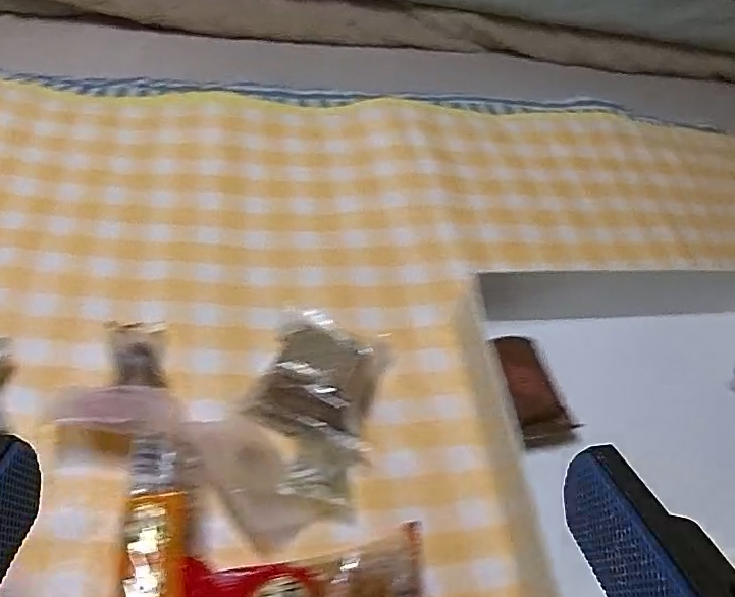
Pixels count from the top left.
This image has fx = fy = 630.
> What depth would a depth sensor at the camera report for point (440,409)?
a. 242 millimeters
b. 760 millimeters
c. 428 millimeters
c. 428 millimeters
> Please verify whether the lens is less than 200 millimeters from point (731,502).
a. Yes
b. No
b. No
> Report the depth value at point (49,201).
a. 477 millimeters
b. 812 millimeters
a. 477 millimeters
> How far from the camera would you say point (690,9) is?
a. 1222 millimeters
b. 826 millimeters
b. 826 millimeters
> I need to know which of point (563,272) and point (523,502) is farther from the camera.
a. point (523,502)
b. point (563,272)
b. point (563,272)
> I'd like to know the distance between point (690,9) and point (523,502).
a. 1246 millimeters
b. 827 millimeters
b. 827 millimeters
